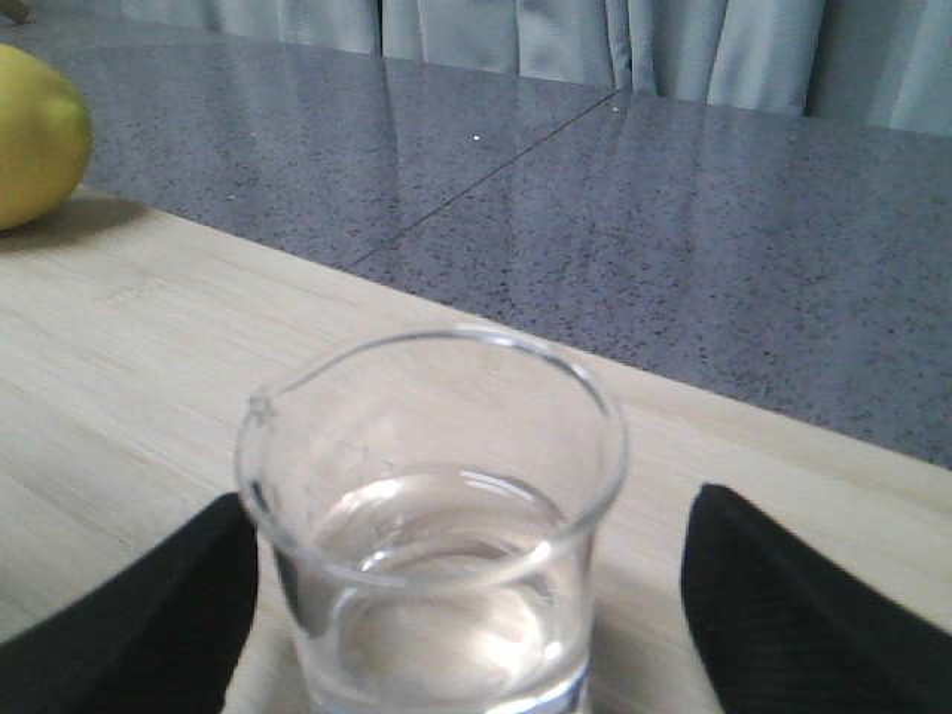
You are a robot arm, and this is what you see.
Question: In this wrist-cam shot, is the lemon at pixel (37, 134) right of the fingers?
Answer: No.

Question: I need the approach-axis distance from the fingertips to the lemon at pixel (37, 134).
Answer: The lemon at pixel (37, 134) is 0.157 metres ahead.

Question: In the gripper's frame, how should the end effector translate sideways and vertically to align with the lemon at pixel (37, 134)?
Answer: Move the gripper 0.146 metres left and 0.049 metres up.

